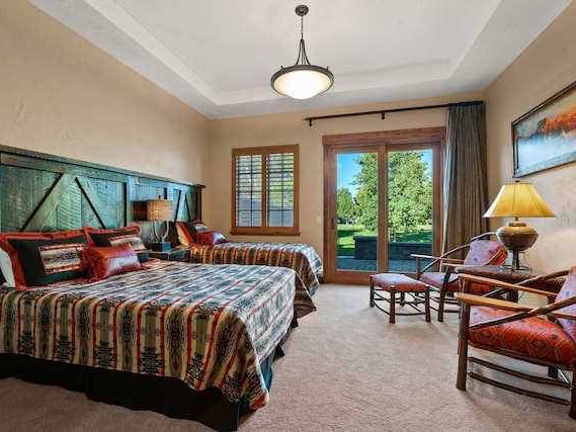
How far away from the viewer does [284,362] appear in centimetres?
233

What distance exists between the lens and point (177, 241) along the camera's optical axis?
4564mm

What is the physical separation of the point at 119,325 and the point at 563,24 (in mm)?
4400

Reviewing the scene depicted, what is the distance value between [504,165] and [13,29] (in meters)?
5.50

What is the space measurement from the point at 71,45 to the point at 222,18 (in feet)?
5.17

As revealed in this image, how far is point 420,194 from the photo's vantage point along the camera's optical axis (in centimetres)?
486

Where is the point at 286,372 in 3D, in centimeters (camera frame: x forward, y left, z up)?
(218, 1, -120)

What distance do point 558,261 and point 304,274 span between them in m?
2.67

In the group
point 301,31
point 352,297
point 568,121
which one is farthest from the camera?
point 352,297

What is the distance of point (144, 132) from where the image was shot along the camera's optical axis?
12.8 feet

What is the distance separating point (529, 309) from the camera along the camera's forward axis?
1813mm

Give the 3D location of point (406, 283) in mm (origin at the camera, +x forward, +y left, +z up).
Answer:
(3306, -1345, -773)

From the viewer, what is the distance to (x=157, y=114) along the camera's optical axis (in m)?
4.14

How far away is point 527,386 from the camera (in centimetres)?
206

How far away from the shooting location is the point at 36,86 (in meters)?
2.57

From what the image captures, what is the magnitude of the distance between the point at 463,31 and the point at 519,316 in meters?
3.15

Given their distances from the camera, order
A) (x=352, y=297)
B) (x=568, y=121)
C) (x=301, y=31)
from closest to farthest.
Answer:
(x=568, y=121)
(x=301, y=31)
(x=352, y=297)

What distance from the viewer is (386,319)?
131 inches

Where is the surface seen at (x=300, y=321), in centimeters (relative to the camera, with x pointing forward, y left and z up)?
(327, -13, -120)

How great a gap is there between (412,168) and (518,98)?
164 cm

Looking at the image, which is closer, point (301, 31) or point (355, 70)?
point (301, 31)

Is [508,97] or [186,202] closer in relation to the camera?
[508,97]

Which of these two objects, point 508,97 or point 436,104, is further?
point 436,104
